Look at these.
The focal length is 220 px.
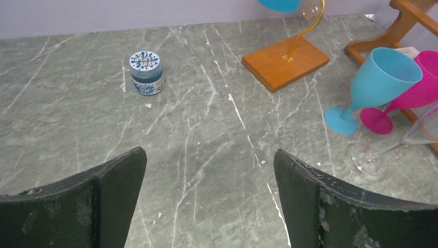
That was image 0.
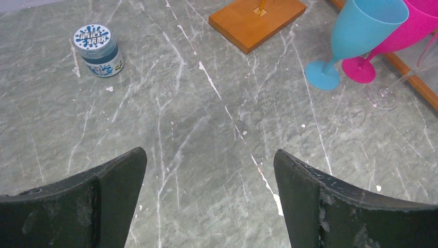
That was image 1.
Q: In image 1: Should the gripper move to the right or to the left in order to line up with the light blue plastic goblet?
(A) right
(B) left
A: (A) right
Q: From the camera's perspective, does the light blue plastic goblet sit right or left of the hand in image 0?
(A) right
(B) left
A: (A) right
